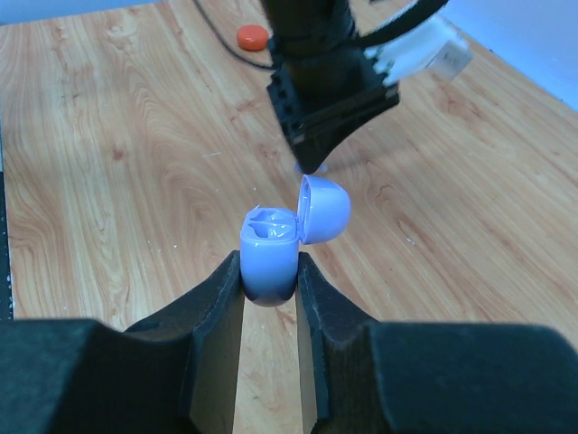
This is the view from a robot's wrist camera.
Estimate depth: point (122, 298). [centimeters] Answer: ~30.1 cm
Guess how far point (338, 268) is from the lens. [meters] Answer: ~0.329 m
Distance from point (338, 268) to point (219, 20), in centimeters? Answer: ~47.9 cm
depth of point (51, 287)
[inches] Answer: ~11.9 in
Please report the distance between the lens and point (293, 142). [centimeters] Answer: ~29.1 cm
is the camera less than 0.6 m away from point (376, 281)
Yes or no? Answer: yes
